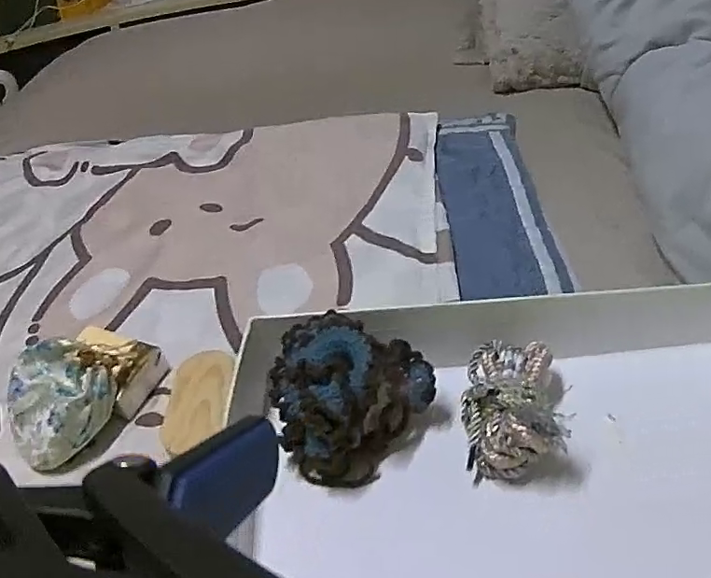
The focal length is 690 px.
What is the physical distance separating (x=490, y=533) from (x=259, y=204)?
0.385 m

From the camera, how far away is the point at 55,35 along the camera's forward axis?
1238 millimetres

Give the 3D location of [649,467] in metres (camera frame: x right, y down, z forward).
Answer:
(0.160, 0.102, 0.355)

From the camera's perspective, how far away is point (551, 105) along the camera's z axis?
2.486 feet

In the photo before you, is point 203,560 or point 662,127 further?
point 662,127

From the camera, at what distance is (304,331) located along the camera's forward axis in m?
0.401

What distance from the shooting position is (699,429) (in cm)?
36.9

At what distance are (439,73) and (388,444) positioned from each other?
1.958ft

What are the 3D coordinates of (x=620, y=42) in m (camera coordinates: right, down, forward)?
(0.255, -0.244, 0.617)

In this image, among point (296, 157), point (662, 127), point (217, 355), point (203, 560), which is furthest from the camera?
point (296, 157)

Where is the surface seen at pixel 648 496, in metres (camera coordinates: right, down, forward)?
(0.153, 0.115, 0.340)

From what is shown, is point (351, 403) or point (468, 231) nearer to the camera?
point (351, 403)

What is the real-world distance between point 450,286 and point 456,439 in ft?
0.436

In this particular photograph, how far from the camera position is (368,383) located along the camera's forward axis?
36.6 centimetres

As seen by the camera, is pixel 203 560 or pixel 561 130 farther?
pixel 561 130

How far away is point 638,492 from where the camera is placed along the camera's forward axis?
0.344 meters

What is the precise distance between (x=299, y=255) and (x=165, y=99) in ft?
1.492

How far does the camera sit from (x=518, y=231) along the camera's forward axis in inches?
21.36

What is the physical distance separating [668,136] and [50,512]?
54.5 cm

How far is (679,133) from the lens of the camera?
0.506 meters

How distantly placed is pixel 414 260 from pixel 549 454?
196 mm

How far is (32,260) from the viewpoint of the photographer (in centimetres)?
62.1

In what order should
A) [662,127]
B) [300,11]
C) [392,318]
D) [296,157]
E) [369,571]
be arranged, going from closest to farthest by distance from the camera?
[369,571]
[392,318]
[662,127]
[296,157]
[300,11]
